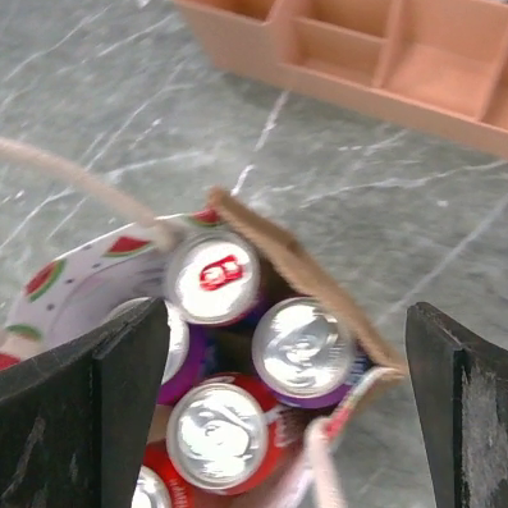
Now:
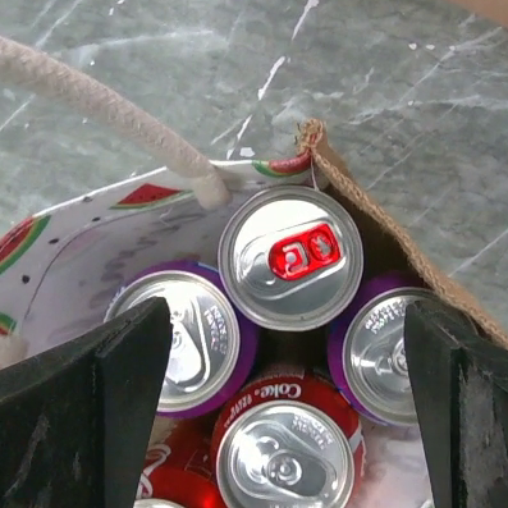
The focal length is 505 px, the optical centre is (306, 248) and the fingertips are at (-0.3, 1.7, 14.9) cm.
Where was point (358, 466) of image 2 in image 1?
[272, 435]
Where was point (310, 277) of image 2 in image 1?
[224, 288]
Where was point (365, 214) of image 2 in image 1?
[254, 244]
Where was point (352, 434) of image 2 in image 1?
[269, 410]
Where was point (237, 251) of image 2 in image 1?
[180, 275]
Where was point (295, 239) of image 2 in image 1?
[215, 264]
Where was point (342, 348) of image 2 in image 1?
[252, 341]
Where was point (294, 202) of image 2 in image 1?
[216, 242]
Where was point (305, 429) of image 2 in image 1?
[232, 405]
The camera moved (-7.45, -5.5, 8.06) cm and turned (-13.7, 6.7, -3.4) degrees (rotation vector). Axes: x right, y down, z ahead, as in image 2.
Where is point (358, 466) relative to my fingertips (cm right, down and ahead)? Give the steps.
Match in image 1: (272, 435)
Lens distortion: small
Without the rotation = (272, 435) rotated by (13.7, -6.7, 3.4) degrees = (208, 304)
Parallax in y = 304 - 466 = -162 px
Pixels from centre = 304 - 248 = 56 px
Depth = (focal length * move down - pixels from centre * move ahead) / parallax = (505 * (-5.5) - 56 * 8.06) / (-162) = (-2777.5 - 451.36) / (-162) = -3228.86 / (-162) = 19.9 cm
Right of the camera = (x - centre x) * depth / focal length = (358 - 306) * 19.9 / 505 = 2.0 cm
Down from the camera = (y - centre y) * depth / focal length = (466 - 248) * 19.9 / 505 = 8.6 cm
Offset = (right, down, depth) - fingertips = (2.0, 8.6, 19.9) - (-0.3, 1.7, 14.9) = (2.3, 6.9, 5.0) cm
Would the fingertips close on that exact spot? no
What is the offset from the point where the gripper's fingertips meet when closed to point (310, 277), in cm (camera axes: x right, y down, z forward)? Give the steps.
Match in image 1: (224, 288)
Lens distortion: small
Without the rotation = (224, 288) rotated by (13.7, -6.7, 3.4) degrees = (162, 159)
Parallax in x = 162 - 310 = -148 px
Pixels from centre = 162 - 306 = -144 px
Depth = (focal length * move right - pixels from centre * move ahead) / parallax = (505 * (-7.45) - (-144) * 8.06) / (-148) = (-3762.25 - (-1160.64)) / (-148) = -2601.61 / (-148) = 17.6 cm
Right of the camera = (x - centre x) * depth / focal length = (310 - 306) * 17.6 / 505 = 0.1 cm
Down from the camera = (y - centre y) * depth / focal length = (277 - 248) * 17.6 / 505 = 1.0 cm
Offset = (right, down, depth) - fingertips = (0.1, 1.0, 17.6) - (-0.3, 1.7, 14.9) = (0.4, -0.7, 2.7) cm
Would the fingertips close on that exact spot? no
